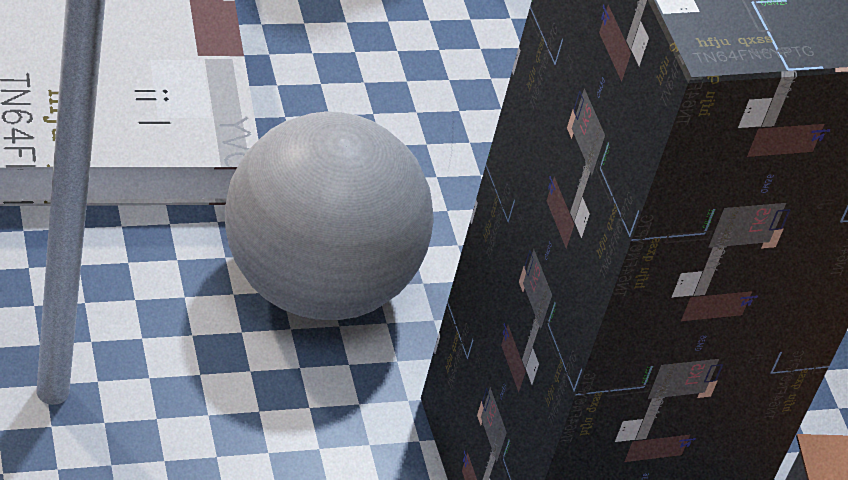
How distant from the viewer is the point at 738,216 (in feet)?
1.483

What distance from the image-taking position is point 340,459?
0.577 m

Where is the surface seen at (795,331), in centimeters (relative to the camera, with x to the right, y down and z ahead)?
(8.3, 2.0, 49.0)

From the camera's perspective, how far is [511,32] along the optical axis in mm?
705

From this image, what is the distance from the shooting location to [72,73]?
0.487 metres

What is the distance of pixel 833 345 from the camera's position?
498 mm

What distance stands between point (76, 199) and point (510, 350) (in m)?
0.109

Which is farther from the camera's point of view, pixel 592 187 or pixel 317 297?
pixel 317 297

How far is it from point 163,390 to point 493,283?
0.343ft

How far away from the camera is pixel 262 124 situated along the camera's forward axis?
0.657m

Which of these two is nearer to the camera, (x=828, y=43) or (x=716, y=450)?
(x=828, y=43)

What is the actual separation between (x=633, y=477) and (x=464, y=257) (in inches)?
2.86

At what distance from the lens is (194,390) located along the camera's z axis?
584 millimetres

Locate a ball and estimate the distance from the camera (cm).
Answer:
(329,216), 56.8 cm

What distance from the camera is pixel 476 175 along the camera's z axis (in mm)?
658

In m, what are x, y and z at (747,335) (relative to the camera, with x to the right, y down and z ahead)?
(0.072, 0.021, 0.486)

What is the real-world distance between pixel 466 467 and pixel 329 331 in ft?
0.218

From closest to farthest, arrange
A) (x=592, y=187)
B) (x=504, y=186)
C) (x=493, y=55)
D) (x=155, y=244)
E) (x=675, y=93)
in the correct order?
(x=675, y=93)
(x=592, y=187)
(x=504, y=186)
(x=155, y=244)
(x=493, y=55)
